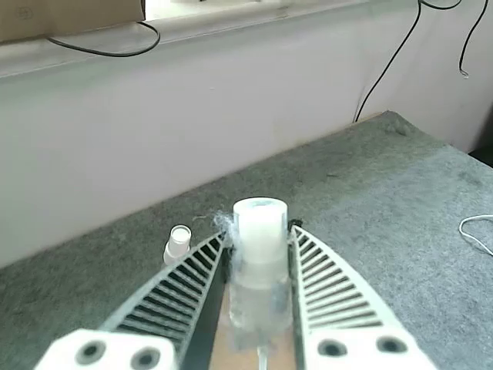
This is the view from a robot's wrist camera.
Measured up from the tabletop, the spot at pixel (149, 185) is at 3.8 cm.
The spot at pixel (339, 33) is 18.4 cm above the tabletop.
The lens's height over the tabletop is 37.3 cm.
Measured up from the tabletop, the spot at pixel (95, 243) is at 0.0 cm.
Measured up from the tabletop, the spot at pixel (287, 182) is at 0.0 cm.
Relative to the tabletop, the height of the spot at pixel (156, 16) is 26.4 cm.
